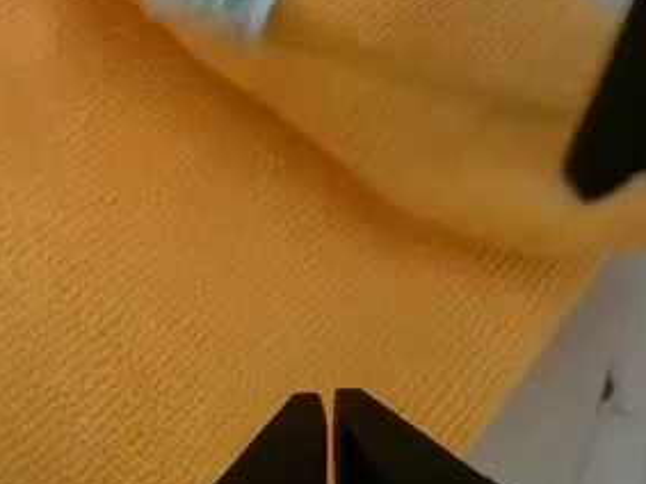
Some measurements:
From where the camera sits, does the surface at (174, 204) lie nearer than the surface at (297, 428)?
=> no
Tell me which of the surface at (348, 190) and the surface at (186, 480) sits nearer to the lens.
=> the surface at (186, 480)
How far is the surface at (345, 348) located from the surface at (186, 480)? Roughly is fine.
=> 4 centimeters
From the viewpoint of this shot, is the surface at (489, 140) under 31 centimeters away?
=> yes
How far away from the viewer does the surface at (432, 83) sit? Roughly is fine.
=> 15 centimeters
